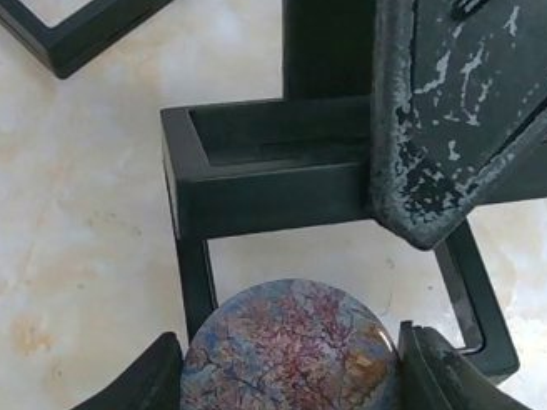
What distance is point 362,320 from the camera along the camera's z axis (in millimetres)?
135

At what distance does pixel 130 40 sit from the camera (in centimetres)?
29.2

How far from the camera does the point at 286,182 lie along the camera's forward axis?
0.128 m

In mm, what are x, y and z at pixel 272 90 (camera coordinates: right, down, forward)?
(0, -43, 280)

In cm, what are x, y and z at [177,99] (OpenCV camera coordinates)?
(-3.6, -4.0, 27.9)

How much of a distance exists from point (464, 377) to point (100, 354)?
15.1cm

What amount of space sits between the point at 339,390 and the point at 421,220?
1.47 inches

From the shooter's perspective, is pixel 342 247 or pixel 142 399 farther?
pixel 342 247

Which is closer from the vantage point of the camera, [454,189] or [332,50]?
[454,189]

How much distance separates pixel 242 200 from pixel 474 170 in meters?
0.041

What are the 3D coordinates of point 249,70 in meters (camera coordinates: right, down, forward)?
(-0.009, -0.052, 0.285)

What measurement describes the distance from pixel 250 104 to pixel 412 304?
10.5 centimetres

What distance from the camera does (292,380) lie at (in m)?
0.131

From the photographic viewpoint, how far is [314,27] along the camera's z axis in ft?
0.582

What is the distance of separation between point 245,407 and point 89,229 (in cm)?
14.0

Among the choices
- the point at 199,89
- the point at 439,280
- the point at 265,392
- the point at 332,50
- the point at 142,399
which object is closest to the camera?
the point at 142,399

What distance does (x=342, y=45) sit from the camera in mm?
180

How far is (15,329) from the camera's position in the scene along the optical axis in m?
0.239

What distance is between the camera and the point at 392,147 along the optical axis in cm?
10.9

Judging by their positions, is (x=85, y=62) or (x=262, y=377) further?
(x=85, y=62)

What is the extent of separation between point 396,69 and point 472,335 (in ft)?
0.245

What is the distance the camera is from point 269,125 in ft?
0.553

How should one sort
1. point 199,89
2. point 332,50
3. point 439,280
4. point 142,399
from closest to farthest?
point 142,399 < point 332,50 < point 439,280 < point 199,89
